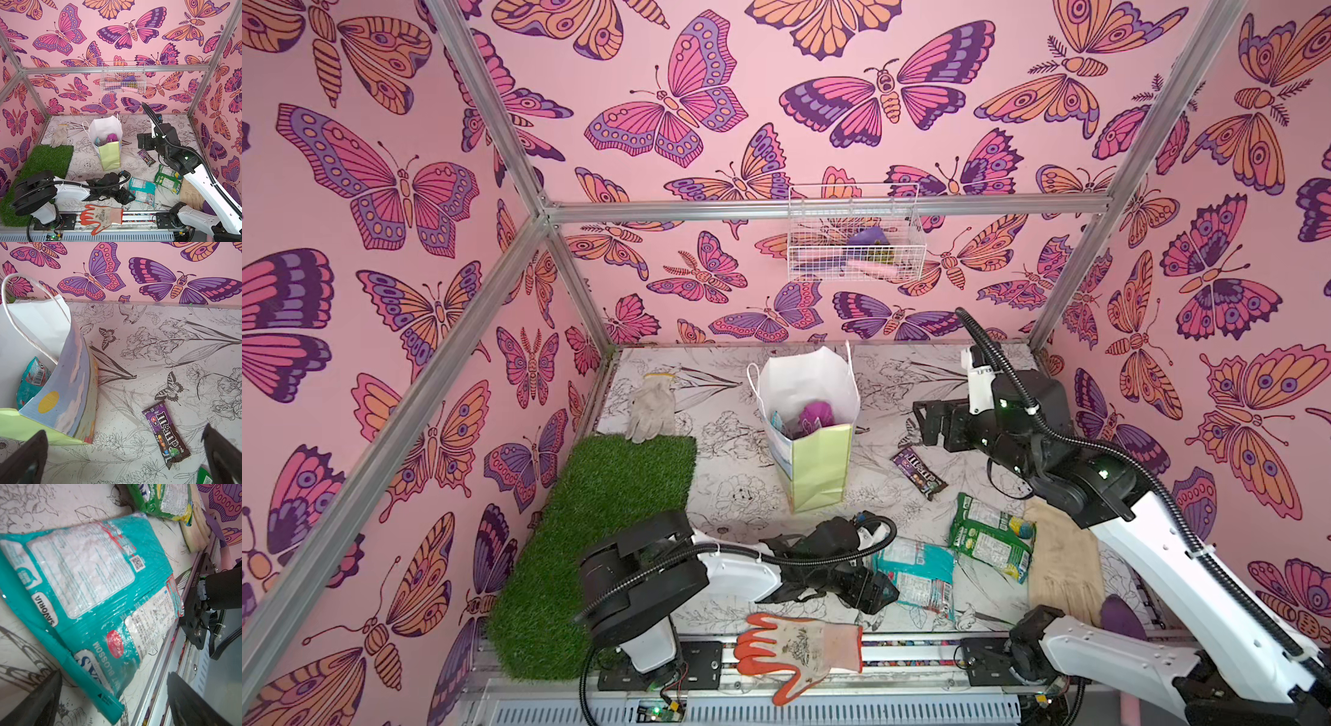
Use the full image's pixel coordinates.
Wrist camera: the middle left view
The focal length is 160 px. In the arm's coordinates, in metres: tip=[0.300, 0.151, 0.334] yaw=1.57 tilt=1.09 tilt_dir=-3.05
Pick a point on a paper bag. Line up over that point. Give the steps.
Paper bag: at (1, 424)
Spot straight below the gripper: (151, 461)
Gap right in the picture ≈ -0.184 m
Gap up in the picture ≈ 0.032 m
Picture right, in the arm's axes = (cos(yaw), sin(yaw)) = (cos(1.57), sin(1.57)) = (0.001, 1.000)
Picture up, in the arm's axes = (-sin(yaw), cos(yaw)) = (-1.000, 0.001)
Move = gap right * picture right + gap up * picture up = -0.184 * (0.001, 1.000) + 0.032 * (-1.000, 0.001) = (-0.032, -0.184) m
New position = tip + move = (0.300, 0.151) + (-0.032, -0.184) = (0.268, -0.033) m
Distance to move = sqrt((-0.032)^2 + (-0.184)^2) = 0.187 m
Lined up before moving (within 0.02 m)? 0.187 >= 0.02, so no
